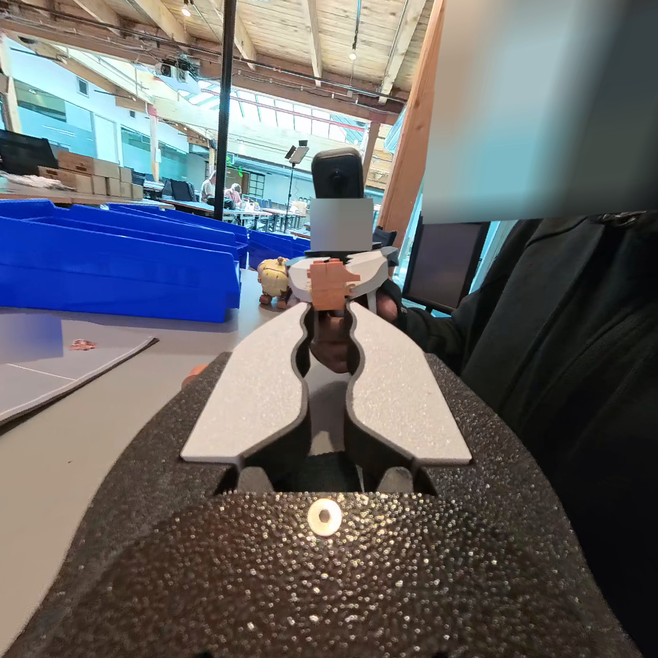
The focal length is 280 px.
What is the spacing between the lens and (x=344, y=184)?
0.247 m

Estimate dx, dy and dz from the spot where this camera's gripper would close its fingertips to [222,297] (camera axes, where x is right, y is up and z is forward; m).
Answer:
(-0.144, 0.032, 0.231)

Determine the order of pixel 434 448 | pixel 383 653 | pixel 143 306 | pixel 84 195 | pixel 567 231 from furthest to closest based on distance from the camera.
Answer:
pixel 84 195
pixel 143 306
pixel 567 231
pixel 434 448
pixel 383 653

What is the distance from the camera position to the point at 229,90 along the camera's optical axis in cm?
133.5

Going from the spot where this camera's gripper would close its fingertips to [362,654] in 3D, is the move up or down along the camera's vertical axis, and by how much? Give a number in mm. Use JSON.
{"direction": "down", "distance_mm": 53}

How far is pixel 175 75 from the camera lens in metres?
4.793

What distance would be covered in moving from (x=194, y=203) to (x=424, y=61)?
3.788m

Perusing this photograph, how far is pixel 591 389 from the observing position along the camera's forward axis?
18.6cm

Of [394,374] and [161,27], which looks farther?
[161,27]

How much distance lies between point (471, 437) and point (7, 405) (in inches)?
11.27

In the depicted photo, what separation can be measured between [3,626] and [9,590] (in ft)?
0.044

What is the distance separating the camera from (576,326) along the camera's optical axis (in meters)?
0.217

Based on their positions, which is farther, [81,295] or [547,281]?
[81,295]

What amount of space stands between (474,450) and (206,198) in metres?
5.548

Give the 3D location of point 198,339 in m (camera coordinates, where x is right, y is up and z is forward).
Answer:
(-0.161, -0.012, 0.341)

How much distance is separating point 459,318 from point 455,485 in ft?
1.364

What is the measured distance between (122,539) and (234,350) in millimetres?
54

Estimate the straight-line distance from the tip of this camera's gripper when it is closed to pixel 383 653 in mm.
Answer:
120

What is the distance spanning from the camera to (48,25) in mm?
4484

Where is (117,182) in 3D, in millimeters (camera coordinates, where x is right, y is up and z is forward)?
(-1891, 1309, 2466)

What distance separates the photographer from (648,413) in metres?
0.154

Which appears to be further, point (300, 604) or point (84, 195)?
point (84, 195)

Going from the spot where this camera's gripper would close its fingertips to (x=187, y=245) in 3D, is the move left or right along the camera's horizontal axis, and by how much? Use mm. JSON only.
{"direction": "left", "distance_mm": 261}

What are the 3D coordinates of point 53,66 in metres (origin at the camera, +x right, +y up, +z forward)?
(-4.889, 4.652, 4.895)

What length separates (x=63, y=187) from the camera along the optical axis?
205.7cm

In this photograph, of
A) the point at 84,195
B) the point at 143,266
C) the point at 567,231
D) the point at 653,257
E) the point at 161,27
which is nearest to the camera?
the point at 653,257

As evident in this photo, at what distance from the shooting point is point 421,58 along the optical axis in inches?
59.11
